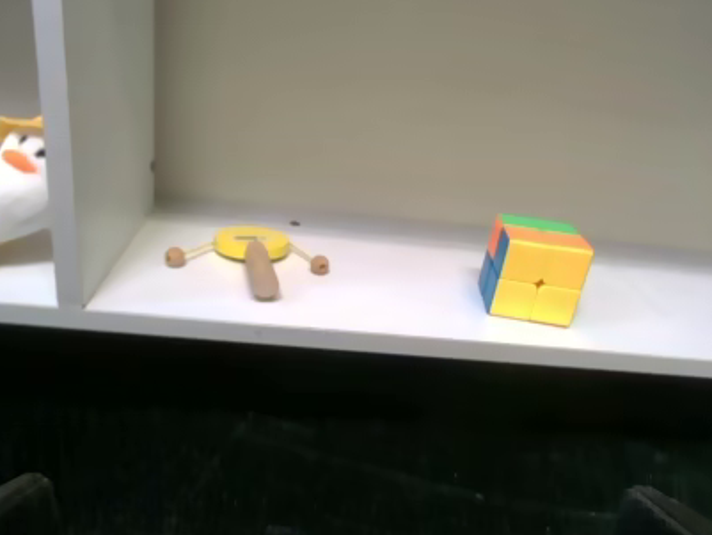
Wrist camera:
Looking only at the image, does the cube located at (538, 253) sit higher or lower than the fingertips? higher
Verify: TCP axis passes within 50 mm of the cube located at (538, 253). no
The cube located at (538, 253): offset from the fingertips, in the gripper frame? right: 107 mm, down: 50 mm, forward: 227 mm
